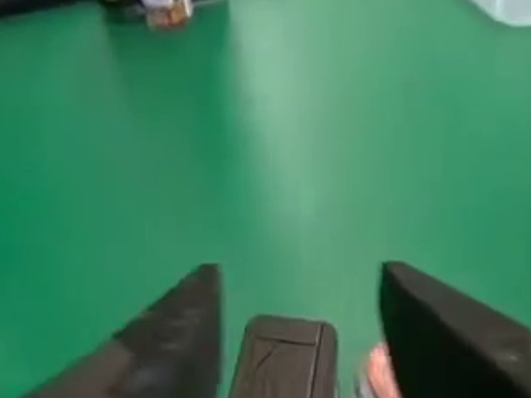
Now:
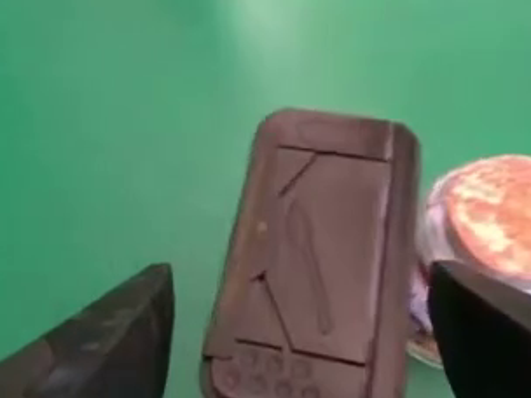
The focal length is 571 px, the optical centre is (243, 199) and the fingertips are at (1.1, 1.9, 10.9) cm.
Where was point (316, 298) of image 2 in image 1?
out of view
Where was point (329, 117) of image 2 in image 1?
[284, 320]
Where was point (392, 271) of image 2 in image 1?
out of view
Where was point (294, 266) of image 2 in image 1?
out of view
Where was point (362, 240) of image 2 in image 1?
[300, 391]
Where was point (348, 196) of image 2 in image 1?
[294, 366]
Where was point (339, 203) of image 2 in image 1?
[289, 370]
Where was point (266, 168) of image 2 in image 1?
[250, 350]
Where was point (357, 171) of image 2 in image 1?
[299, 351]
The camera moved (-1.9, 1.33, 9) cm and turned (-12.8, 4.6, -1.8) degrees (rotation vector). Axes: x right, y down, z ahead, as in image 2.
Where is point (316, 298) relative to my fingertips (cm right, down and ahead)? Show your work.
Same point in image 1: out of view, so can't triangulate
Estimated depth: about 8.8 cm
Right of the camera = (x - centre x) * depth / focal length = (316 - 243) * 8.8 / 571 = 1.1 cm
Down from the camera = (y - centre y) * depth / focal length = (298 - 199) * 8.8 / 571 = 1.5 cm
Offset = (right, down, depth) - fingertips = (1.1, 1.5, 8.8) - (1.1, 1.9, 10.9) = (0.0, -0.4, -2.1) cm
Is that point where the fingertips would close? maybe
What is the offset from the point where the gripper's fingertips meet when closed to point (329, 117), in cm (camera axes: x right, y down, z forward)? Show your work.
Same point in image 1: (284, 320)
Lens distortion: small
With the camera's turn undone = (284, 320) rotated by (12.8, -4.6, 1.8) degrees = (236, 191)
Parallax in x = 236 - 329 = -93 px
Pixels from centre = 236 - 243 = -7 px
Depth = (focal length * move right - pixels from centre * move ahead) / parallax = (571 * (-1.9) - (-7) * 9) / (-93) = (-1084.9 - (-63)) / (-93) = -1021.9 / (-93) = 11.0 cm
Right of the camera = (x - centre x) * depth / focal length = (329 - 243) * 11.0 / 571 = 1.7 cm
Down from the camera = (y - centre y) * depth / focal length = (117 - 199) * 11.0 / 571 = -1.6 cm
Offset = (right, down, depth) - fingertips = (1.7, -1.6, 11.0) - (1.1, 1.9, 10.9) = (0.6, -3.5, 0.1) cm
Is that point where the fingertips would close? no
